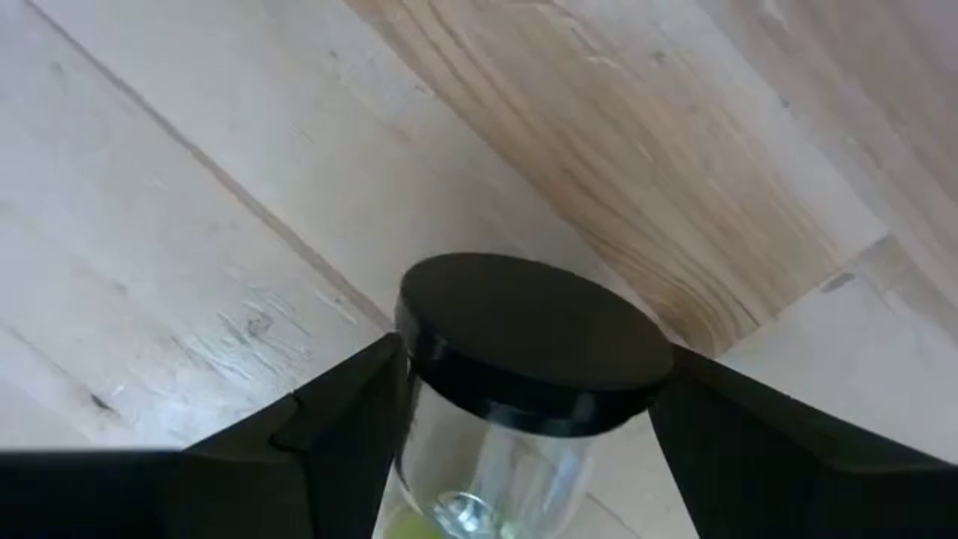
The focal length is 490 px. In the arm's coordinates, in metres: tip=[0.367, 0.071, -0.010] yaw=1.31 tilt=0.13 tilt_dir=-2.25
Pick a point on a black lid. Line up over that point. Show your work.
Black lid: at (536, 349)
Where the gripper would land: (526, 354)
Offset right in the picture ≈ 0.002 m
Offset up in the picture ≈ 0.015 m
Picture right, in the arm's axes = (cos(yaw), sin(yaw)) = (cos(1.31), sin(1.31)) = (0.258, 0.966)
Picture up, in the arm's axes = (-sin(yaw), cos(yaw)) = (-0.966, 0.258)
Move = offset right × picture right + offset up × picture up = 0.002 × (0.258, 0.966) + 0.015 × (-0.966, 0.258) = (-0.014, 0.006) m
Target = tip + move = (0.367, 0.071) + (-0.014, 0.006) = (0.353, 0.077) m
Distance to move = √((-0.014)² + 0.006²) = 0.015 m
Lined up already (within 0.02 m)? 0.015 < 0.02, so yes
